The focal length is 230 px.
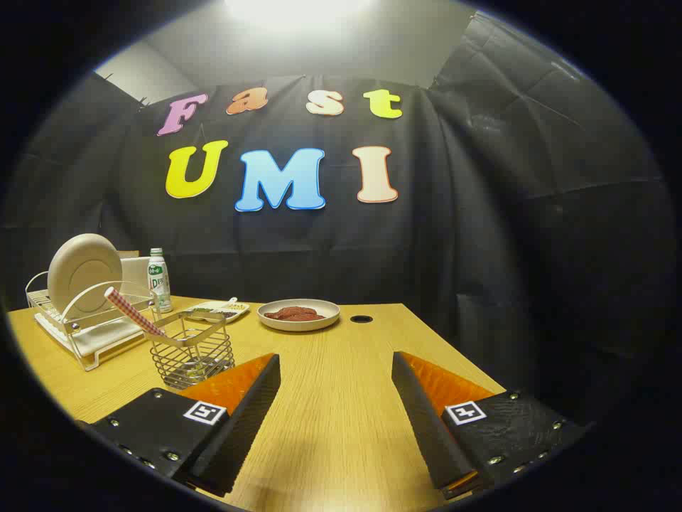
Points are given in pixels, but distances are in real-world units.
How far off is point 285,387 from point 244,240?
69.9cm

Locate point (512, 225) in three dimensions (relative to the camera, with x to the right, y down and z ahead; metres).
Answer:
(0.533, -0.115, 0.579)

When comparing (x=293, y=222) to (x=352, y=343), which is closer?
(x=352, y=343)

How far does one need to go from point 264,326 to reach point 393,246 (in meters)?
0.546

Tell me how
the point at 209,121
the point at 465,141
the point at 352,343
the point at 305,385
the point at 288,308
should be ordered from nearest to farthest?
the point at 305,385 → the point at 352,343 → the point at 288,308 → the point at 465,141 → the point at 209,121

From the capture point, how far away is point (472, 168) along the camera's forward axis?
28.43 inches

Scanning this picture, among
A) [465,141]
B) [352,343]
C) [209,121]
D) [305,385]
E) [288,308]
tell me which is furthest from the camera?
[209,121]

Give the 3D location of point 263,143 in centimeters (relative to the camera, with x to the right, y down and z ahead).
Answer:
(-32.5, -55.1, 84.5)

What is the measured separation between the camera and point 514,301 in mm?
551

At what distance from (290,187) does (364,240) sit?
0.360m

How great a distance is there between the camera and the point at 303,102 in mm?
875

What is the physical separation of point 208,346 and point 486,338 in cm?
76.6

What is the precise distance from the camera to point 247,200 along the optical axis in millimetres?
819

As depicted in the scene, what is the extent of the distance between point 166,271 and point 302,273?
456 millimetres

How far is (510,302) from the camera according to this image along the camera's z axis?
1.849ft

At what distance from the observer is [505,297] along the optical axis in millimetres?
584

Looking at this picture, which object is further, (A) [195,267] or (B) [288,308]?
(A) [195,267]

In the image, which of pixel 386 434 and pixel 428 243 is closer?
pixel 386 434

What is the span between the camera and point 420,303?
2.607 feet

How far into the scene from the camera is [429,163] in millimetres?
842

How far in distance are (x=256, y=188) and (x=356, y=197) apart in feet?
1.273

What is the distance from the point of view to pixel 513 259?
574 mm

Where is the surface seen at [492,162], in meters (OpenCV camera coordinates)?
(0.526, -0.380, 0.624)
